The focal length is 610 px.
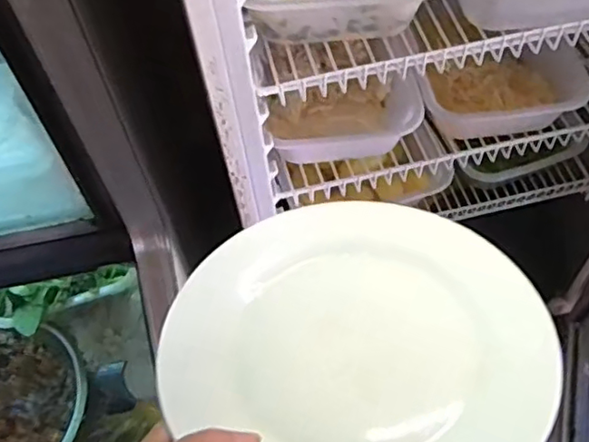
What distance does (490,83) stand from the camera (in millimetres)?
793

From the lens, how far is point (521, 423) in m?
0.334

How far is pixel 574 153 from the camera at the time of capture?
95.5 cm

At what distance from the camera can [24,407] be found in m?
0.990

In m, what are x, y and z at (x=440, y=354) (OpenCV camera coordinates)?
(0.096, 0.088, 0.390)

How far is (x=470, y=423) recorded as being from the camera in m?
0.344

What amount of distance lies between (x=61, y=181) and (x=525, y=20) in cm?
57.0

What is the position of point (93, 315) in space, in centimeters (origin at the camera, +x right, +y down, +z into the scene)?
(-31.3, 15.1, 96.0)

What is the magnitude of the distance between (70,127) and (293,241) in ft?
0.969

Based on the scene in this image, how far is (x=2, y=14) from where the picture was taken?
0.522 meters

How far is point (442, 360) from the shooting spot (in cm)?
38.5

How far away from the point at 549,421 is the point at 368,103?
0.604m

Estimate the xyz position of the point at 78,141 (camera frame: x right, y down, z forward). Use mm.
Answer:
(-220, -79, 641)

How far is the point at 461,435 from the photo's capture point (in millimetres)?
340

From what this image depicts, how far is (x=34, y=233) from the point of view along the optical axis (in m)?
0.803
